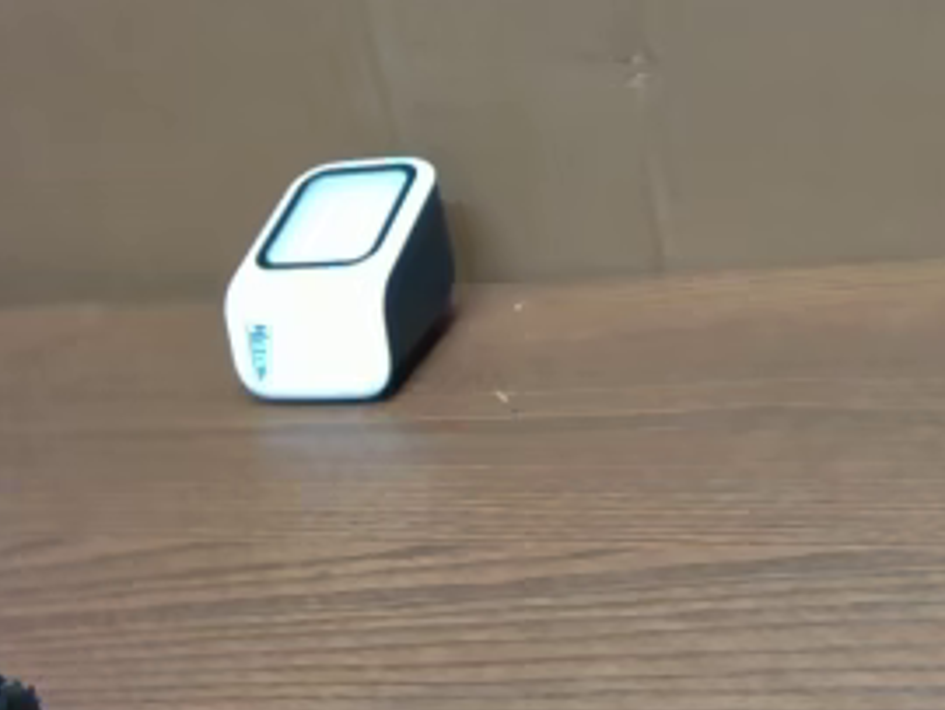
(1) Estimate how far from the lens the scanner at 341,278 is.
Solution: about 55.7 cm
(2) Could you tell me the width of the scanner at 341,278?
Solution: about 11.6 cm
